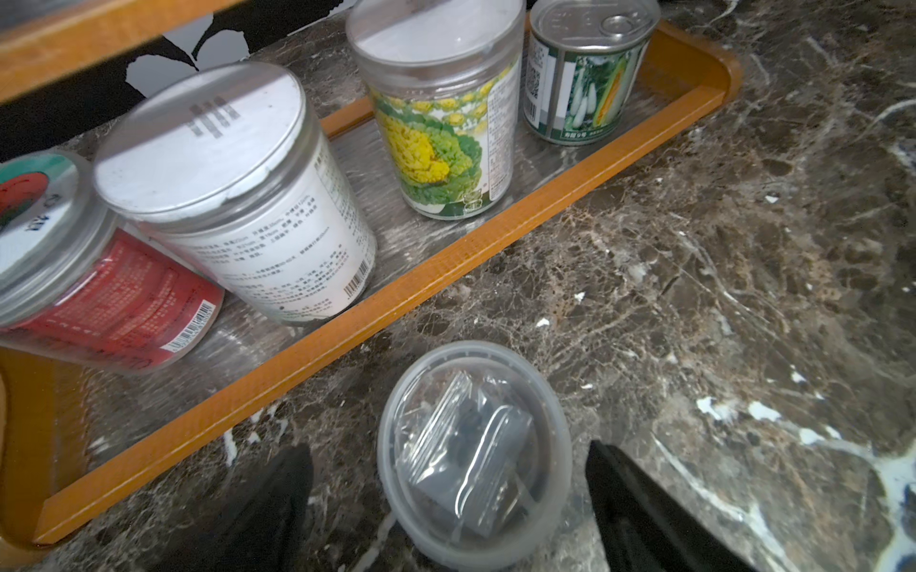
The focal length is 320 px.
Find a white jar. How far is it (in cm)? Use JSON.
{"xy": [217, 168], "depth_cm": 11.4}
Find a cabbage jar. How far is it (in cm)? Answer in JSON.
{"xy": [437, 52], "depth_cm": 13.1}
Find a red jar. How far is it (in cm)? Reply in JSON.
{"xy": [103, 304], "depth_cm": 14.8}
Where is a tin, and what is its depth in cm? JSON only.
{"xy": [589, 36], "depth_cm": 18.6}
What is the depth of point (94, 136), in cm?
34.6
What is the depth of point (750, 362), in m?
0.170
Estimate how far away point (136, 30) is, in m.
0.094
